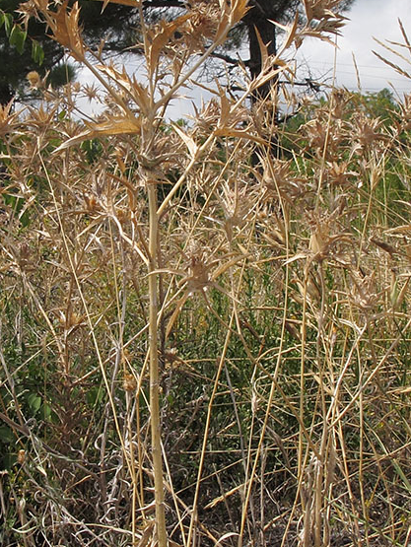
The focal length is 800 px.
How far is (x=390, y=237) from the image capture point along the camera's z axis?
2070 mm

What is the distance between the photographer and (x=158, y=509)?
3.27 feet

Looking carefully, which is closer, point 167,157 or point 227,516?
point 167,157

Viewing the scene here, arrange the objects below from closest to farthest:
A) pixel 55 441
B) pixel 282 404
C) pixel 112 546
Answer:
1. pixel 112 546
2. pixel 55 441
3. pixel 282 404

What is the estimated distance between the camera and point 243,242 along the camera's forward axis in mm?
2060

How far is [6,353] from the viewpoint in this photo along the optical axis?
6.26ft

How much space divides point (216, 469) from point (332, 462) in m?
0.80

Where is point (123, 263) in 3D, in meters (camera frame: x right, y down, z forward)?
(-0.13, -0.02, 1.23)

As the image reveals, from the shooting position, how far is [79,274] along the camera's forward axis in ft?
5.00

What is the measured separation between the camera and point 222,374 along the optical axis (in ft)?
6.58

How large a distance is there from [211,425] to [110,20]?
850 centimetres

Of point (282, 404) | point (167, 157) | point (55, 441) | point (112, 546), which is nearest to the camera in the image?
point (167, 157)

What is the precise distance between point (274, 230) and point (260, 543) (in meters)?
0.53

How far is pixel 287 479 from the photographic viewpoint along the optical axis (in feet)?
6.08

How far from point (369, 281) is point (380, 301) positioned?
0.27 m

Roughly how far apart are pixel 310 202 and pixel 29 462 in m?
0.78

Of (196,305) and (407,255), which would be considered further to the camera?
(196,305)

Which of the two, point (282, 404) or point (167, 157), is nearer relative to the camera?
point (167, 157)

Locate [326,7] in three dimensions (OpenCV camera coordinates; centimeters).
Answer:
(17, -37, 110)

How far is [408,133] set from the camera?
186 cm

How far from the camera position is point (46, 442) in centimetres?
167

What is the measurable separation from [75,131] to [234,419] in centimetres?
83

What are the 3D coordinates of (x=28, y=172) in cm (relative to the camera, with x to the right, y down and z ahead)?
(-39, -22, 171)
